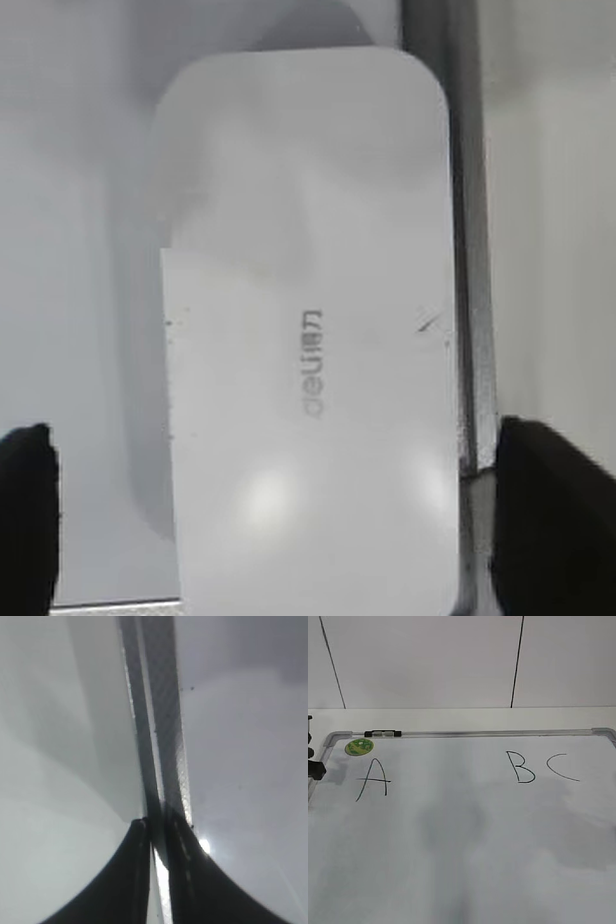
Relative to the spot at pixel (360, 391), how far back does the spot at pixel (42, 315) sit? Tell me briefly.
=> Around 3.1 centimeters, I think.
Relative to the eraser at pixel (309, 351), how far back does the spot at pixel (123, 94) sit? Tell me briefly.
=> Around 2.7 centimeters, I think.
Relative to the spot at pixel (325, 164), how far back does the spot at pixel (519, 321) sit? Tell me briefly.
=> Around 4.2 centimeters, I think.
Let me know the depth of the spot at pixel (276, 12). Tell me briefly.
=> Estimated at 20.2 centimeters.
